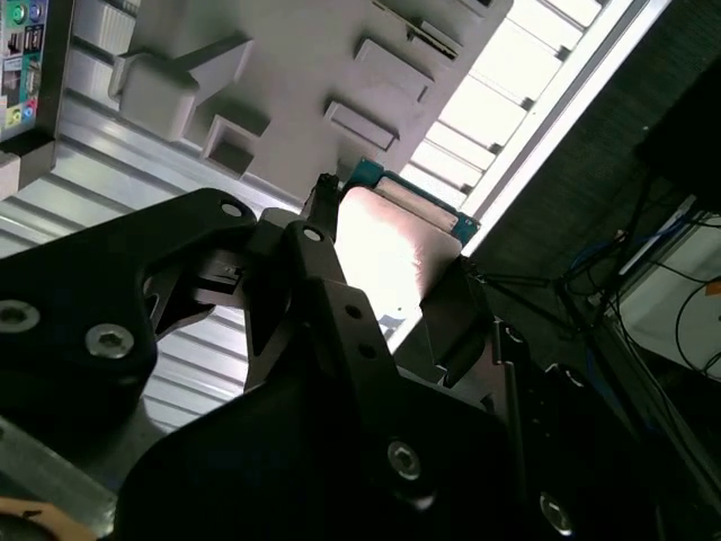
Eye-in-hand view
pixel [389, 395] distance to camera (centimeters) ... 7.1
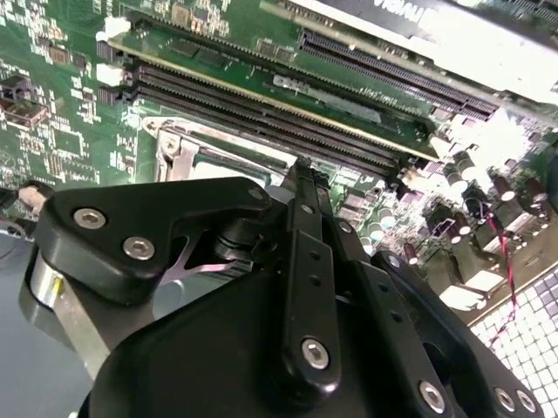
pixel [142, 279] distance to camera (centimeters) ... 6.8
